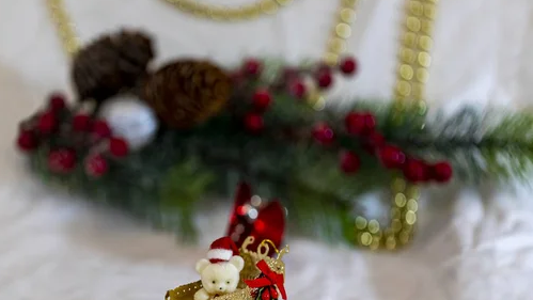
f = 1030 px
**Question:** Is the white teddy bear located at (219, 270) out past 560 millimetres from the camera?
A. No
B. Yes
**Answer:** A. No

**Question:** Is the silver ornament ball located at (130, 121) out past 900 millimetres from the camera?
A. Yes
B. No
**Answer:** B. No

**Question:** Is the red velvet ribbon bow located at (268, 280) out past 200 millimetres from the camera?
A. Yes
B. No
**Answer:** A. Yes

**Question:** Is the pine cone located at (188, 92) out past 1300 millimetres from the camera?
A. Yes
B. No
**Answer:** B. No

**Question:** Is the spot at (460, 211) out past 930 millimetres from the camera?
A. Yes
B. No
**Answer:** B. No

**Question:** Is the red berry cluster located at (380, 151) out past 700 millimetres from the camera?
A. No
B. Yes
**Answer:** A. No

